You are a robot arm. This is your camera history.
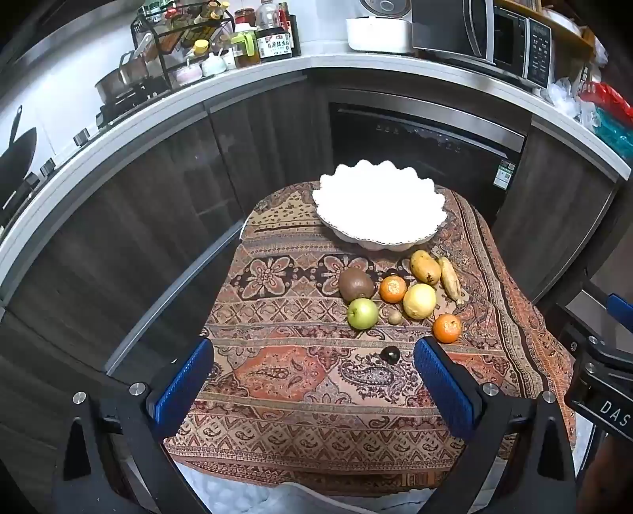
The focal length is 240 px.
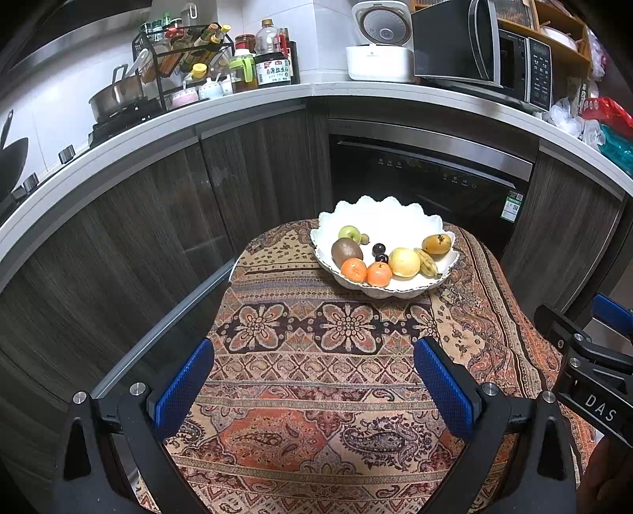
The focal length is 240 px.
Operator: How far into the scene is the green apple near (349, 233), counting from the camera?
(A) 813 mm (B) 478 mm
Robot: (B) 478 mm
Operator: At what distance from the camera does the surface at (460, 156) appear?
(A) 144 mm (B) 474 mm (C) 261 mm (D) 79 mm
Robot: (B) 474 mm
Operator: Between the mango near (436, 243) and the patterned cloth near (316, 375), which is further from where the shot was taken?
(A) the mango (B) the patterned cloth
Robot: (A) the mango
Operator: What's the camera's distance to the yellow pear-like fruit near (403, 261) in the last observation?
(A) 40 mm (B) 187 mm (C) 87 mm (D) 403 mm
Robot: (D) 403 mm
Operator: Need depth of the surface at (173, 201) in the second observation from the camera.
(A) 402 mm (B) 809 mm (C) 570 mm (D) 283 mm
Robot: (A) 402 mm
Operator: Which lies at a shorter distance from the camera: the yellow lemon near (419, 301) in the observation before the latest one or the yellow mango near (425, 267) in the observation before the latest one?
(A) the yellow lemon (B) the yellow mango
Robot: (A) the yellow lemon
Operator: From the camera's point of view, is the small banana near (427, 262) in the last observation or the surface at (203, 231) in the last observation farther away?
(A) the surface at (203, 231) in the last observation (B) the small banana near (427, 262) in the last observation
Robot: (A) the surface at (203, 231) in the last observation
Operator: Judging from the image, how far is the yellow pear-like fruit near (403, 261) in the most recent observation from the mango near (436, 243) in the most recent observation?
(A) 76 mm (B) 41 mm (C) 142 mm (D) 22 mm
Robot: (A) 76 mm
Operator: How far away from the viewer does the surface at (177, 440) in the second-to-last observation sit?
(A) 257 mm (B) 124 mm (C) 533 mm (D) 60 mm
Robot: (A) 257 mm
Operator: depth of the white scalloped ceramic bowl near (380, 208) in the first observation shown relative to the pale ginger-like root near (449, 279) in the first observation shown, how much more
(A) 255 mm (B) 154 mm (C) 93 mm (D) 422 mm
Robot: (B) 154 mm
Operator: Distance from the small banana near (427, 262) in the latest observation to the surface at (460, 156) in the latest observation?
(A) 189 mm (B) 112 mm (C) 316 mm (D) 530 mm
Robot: (C) 316 mm
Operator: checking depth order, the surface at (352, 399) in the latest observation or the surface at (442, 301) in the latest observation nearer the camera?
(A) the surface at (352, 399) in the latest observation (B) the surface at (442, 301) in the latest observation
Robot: (A) the surface at (352, 399) in the latest observation
